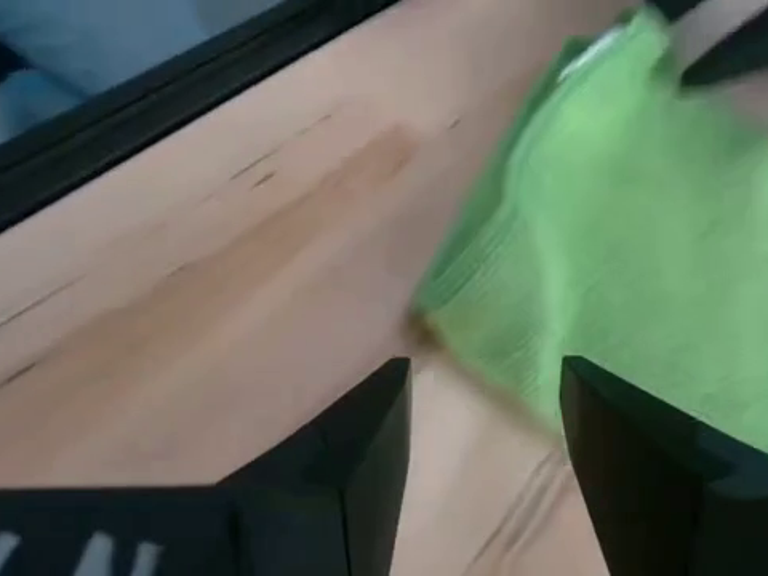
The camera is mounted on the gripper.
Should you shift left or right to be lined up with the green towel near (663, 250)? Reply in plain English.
right

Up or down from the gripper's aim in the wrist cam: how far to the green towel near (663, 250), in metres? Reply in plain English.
It's 0.009 m up.

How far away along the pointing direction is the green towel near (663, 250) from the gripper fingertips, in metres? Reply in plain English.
Roughly 0.065 m ahead of the tips.

